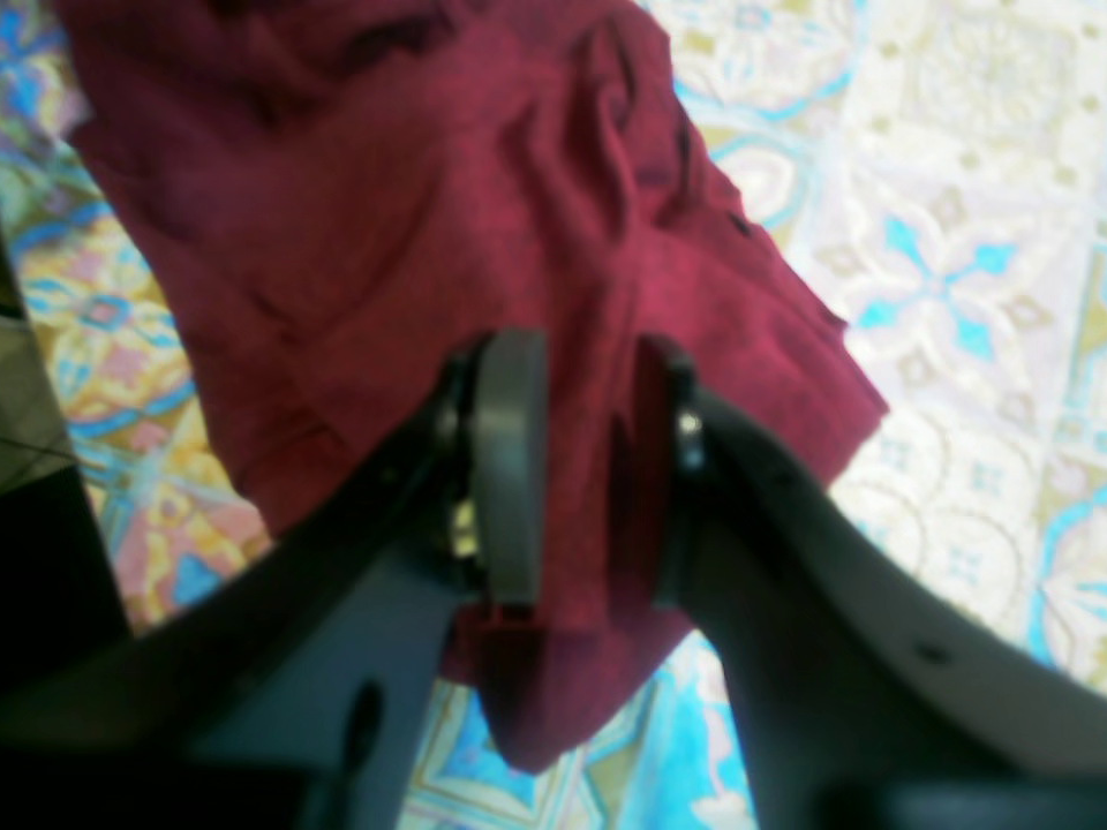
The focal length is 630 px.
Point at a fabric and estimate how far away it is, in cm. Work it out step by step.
Pixel: (271, 246)
Edge pixels: (211, 440), (701, 138)
Span in pixels = sqrt((701 - 211)^2 + (440 - 138)^2) = 576 px
Real span ≈ 18.4 cm
Depth = focal length * real span / span in pixels = 630 * 18.4 / 576 = 20.1 cm
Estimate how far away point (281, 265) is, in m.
0.195
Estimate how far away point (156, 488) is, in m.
0.207
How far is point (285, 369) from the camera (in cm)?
19.1
